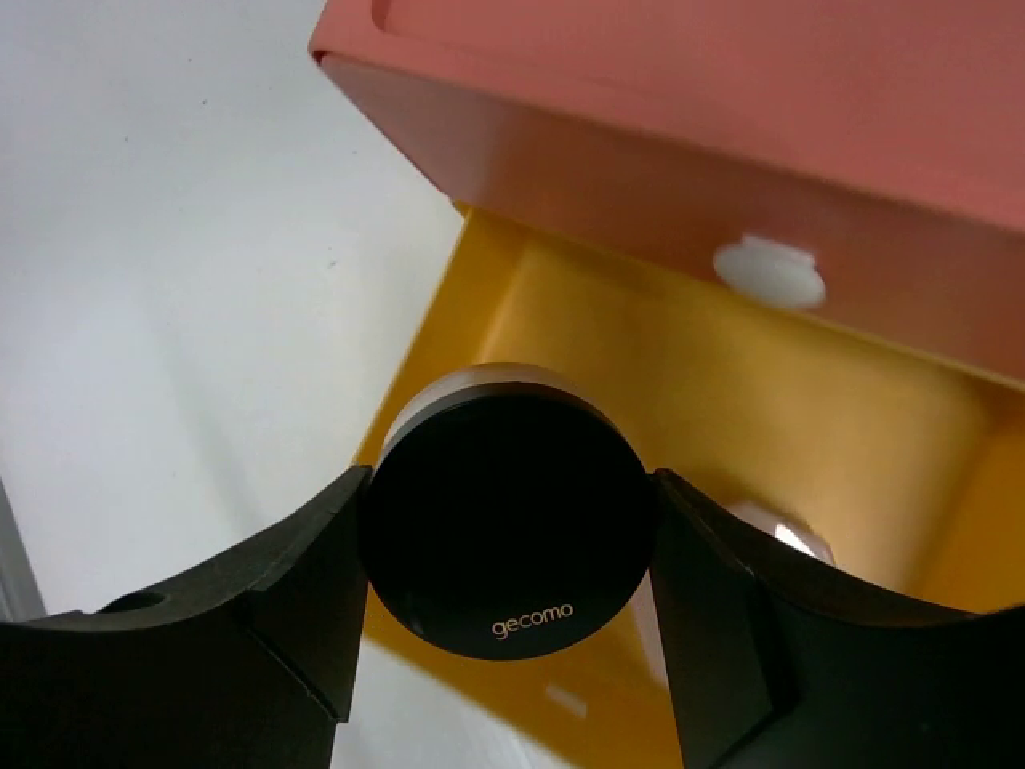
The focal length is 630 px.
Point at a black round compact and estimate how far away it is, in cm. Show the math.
Location: (506, 516)
Edge pixels: (399, 621), (603, 417)
Size in pixels = √((603 − 399)² + (621 − 417)²) = 288 px
True size ≈ 5.7 cm
Distance = focal length × true size ÷ size in pixels = 630 × 5.7 ÷ 288 = 12.5 cm
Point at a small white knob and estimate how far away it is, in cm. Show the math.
Location: (774, 273)
Edge pixels: (717, 254), (824, 290)
Size in pixels = √((824 − 717)² + (290 − 254)²) = 113 px
True size ≈ 2.1 cm
Distance = focal length × true size ÷ size in pixels = 630 × 2.1 ÷ 113 = 11.7 cm
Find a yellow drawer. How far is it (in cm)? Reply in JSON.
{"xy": [876, 444], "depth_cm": 21.1}
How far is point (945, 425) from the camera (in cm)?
20.5
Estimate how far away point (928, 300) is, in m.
0.112
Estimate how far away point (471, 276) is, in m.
0.216
